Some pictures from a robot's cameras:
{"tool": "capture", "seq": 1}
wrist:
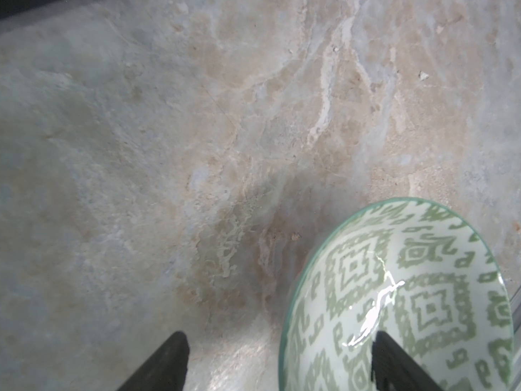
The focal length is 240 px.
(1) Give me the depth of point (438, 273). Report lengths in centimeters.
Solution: about 12.6 cm
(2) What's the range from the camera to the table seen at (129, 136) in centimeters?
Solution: about 13.4 cm
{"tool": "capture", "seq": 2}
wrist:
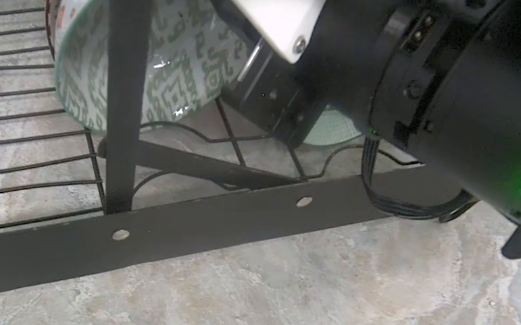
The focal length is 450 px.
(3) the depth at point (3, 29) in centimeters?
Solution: about 32.8 cm
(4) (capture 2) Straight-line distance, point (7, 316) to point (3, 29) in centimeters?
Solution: about 20.9 cm
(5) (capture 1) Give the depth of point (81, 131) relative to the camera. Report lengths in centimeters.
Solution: about 13.0 cm
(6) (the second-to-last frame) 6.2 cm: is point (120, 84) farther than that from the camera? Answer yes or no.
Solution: yes
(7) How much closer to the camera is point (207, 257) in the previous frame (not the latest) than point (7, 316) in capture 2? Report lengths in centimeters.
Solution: 7.8 cm
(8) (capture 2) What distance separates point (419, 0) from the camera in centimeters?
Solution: about 17.4 cm
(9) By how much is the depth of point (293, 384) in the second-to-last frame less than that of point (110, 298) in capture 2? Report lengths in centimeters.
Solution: 14.2 cm
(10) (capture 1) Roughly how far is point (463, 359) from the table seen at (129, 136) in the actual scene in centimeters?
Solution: about 20.9 cm
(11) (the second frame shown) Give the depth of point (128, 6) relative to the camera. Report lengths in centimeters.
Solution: about 12.6 cm
